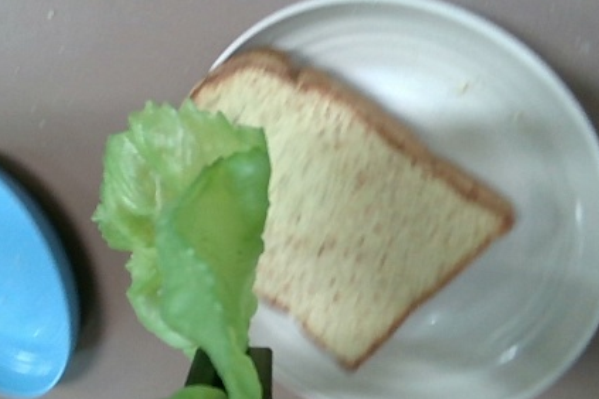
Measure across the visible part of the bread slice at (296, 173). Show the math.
Physical size ≈ 13.8 cm
Edge pixels: (196, 87), (434, 292)
Size in pixels = √((434 − 196)² + (292 − 87)²) = 314 px
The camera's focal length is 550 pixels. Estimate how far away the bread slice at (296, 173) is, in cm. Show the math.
Distance = focal length × physical size ÷ size in pixels = 550 × 13.8 ÷ 314 = 24.2 cm
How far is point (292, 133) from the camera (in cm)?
23.6
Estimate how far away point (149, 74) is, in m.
0.306
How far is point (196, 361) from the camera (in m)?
0.147
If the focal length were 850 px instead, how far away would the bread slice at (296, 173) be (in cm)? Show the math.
Distance = focal length × physical size ÷ size in pixels = 850 × 13.8 ÷ 314 = 37.4 cm
